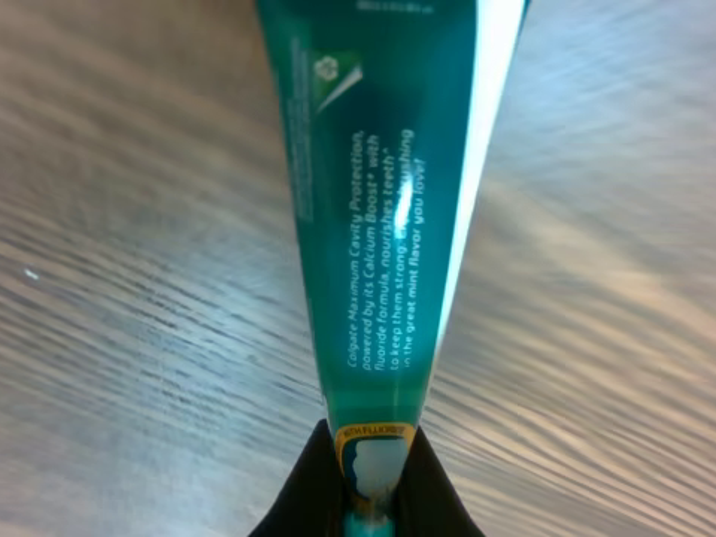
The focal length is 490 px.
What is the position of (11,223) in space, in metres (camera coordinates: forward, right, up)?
(0.108, -0.076, 0.010)

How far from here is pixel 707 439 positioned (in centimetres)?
12.7

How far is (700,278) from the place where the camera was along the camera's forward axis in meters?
0.107

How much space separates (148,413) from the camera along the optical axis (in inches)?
5.11

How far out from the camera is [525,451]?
0.430 feet

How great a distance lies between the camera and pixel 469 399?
0.124 metres

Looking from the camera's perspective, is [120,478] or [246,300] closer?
[246,300]

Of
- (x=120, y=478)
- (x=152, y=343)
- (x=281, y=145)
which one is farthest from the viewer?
(x=120, y=478)

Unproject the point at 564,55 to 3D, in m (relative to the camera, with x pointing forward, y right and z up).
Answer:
(0.090, 0.039, 0.040)

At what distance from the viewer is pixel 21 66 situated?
0.310 feet

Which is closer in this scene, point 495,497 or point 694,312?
point 694,312

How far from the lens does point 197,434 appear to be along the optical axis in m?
0.132

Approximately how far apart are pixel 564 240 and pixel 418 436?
0.055 m

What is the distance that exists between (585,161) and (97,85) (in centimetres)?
9.8

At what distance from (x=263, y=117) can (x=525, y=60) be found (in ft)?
0.170

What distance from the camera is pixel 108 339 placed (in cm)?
12.0

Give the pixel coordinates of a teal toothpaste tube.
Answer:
(390, 194)
